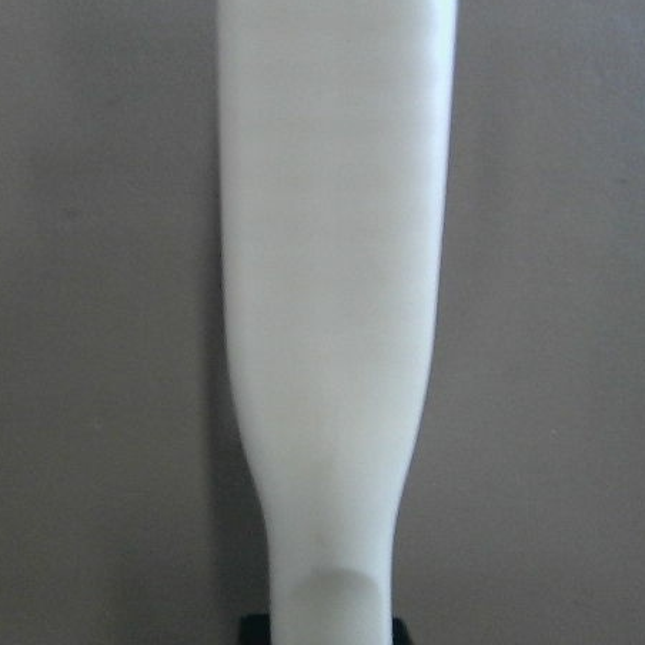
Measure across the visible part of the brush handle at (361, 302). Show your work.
Real span ~ 4.1 cm
Endpoints: (226, 302), (435, 302)
Span in the image = 435 - 226 = 209 px
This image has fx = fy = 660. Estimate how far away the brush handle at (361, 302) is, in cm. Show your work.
Distance from the camera = focal length * real span / span in the image = 660 * 4.1 / 209 = 12.9 cm
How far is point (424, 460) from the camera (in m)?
0.298
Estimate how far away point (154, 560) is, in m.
0.302
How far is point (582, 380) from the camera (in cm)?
29.3
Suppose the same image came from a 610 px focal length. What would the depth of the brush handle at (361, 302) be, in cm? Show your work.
Distance from the camera = focal length * real span / span in the image = 610 * 4.1 / 209 = 12.0 cm
